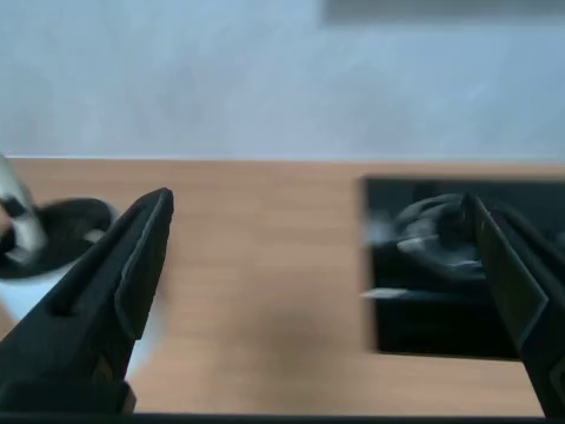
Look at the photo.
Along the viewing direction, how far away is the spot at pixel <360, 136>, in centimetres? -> It's 85.1 centimetres away.
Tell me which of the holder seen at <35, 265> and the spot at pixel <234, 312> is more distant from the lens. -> The spot at pixel <234, 312> is the farther one.
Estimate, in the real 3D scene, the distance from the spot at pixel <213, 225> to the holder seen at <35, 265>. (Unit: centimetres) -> I'd say 35.1 centimetres.
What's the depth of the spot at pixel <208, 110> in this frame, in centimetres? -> The camera is 85.1 centimetres from the spot at pixel <208, 110>.
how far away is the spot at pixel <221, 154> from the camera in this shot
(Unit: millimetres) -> Maybe 925 millimetres.
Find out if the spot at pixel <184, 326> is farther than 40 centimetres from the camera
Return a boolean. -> True
